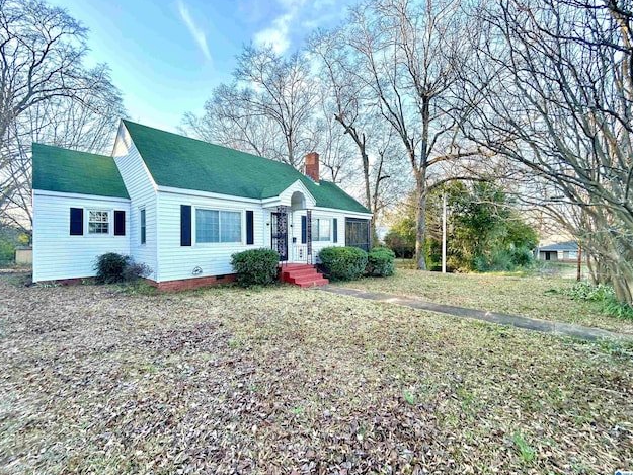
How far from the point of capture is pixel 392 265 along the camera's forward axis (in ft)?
42.5

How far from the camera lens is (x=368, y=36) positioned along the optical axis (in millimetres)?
15491

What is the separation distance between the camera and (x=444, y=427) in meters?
2.47

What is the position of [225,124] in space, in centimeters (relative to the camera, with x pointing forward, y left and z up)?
(2285, 761, 948)

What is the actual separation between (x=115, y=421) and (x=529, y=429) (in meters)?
3.79

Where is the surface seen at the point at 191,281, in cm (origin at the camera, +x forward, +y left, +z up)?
(910, 415, -145)

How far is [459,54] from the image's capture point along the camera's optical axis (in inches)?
160

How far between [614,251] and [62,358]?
379 inches

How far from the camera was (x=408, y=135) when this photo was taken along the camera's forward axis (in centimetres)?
1705

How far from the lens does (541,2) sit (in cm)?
335

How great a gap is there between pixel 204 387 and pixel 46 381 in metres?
1.94

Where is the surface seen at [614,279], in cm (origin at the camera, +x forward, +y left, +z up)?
(622, -677, -94)

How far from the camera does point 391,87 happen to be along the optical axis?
1607 centimetres

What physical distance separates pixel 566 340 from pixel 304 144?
2125 centimetres

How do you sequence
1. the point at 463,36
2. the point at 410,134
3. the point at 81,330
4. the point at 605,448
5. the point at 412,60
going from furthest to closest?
the point at 410,134 → the point at 412,60 → the point at 81,330 → the point at 463,36 → the point at 605,448

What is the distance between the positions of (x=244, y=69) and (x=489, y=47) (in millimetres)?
21045

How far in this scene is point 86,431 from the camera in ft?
8.04

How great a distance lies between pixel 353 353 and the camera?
4.03 metres

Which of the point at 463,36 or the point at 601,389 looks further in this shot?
the point at 463,36

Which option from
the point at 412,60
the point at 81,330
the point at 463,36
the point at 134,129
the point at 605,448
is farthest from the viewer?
the point at 412,60

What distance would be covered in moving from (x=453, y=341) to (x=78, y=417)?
489 centimetres

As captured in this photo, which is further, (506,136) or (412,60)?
(412,60)
